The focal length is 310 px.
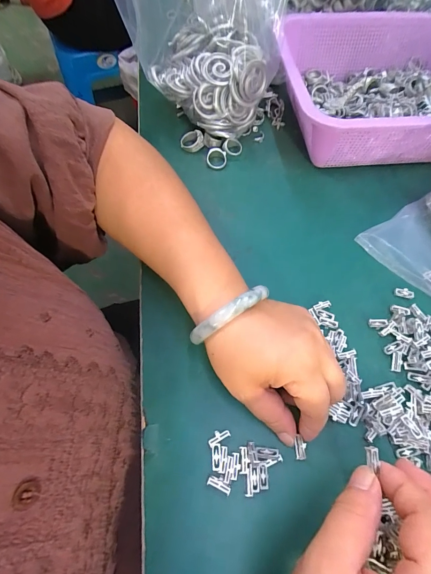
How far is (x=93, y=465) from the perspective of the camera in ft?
0.67

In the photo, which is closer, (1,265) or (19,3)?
(1,265)

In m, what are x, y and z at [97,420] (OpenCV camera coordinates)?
(-0.078, 0.088, 0.214)

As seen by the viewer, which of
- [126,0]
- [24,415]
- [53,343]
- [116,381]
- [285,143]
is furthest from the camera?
[285,143]

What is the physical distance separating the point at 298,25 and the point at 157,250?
37.2cm

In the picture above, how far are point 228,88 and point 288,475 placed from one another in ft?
1.21

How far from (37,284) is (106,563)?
0.590ft

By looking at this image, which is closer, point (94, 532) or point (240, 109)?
point (94, 532)

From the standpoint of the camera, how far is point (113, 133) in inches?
10.26

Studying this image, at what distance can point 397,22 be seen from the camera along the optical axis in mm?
372

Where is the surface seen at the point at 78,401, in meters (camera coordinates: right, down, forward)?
(-0.087, 0.072, 0.205)

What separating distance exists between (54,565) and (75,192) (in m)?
0.23

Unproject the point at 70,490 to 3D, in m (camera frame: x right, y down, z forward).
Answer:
(-0.083, 0.116, 0.189)

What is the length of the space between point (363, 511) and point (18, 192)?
0.917 ft

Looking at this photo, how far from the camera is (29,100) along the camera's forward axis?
0.21m

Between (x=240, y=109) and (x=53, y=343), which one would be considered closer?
(x=53, y=343)

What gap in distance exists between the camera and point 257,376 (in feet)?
0.65

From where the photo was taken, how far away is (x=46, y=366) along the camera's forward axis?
0.637 ft

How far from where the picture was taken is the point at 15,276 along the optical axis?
200 mm

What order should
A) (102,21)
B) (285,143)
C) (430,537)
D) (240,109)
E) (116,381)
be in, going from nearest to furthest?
(430,537) → (116,381) → (240,109) → (285,143) → (102,21)

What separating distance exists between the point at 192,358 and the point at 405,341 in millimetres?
180

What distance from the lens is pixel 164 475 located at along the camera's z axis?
22.1cm

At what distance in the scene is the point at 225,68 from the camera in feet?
1.08
